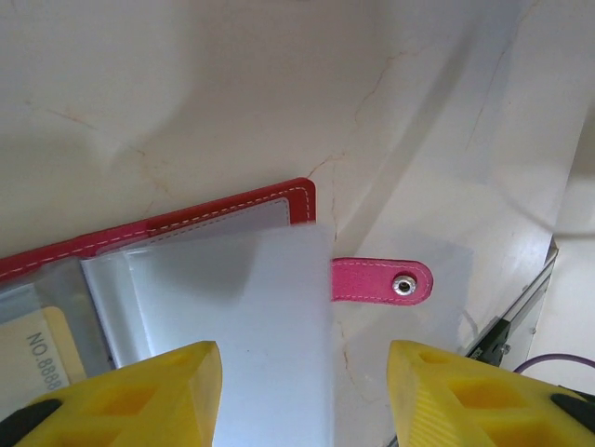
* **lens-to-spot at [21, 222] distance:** 78 millimeters
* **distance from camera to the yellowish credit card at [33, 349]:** 76 millimeters
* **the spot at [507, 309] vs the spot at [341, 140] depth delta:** 293 millimeters
